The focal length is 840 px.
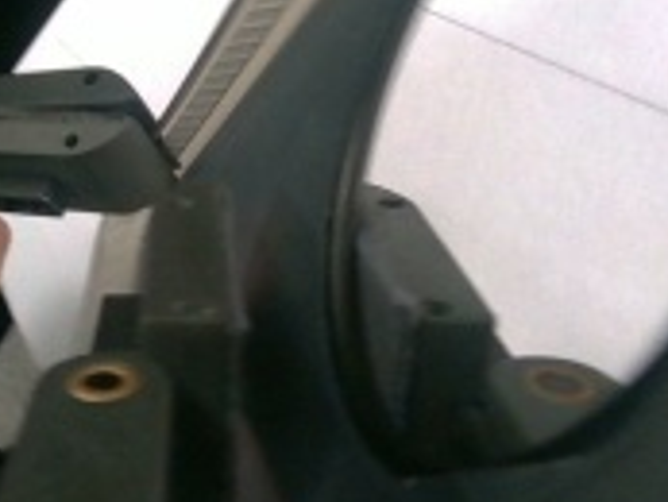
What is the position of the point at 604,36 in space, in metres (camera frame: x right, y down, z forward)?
(0.070, -0.057, 0.232)

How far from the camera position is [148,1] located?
39.8 centimetres

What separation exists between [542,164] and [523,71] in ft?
0.104

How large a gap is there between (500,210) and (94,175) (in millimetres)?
122

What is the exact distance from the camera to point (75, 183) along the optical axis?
147 millimetres

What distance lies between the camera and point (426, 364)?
0.259 feet

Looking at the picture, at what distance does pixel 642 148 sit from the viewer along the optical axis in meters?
0.214

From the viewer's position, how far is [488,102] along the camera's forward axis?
9.74 inches

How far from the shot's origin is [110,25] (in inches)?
16.30

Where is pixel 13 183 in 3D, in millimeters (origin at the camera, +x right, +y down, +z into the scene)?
(-60, -13, 150)

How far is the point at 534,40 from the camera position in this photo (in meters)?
0.246

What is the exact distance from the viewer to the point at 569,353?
20.6cm

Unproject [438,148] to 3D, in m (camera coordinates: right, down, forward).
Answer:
(0.029, -0.030, 0.253)

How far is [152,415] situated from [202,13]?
32.4 centimetres

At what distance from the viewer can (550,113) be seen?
9.20 inches

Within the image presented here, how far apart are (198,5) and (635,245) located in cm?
23.2
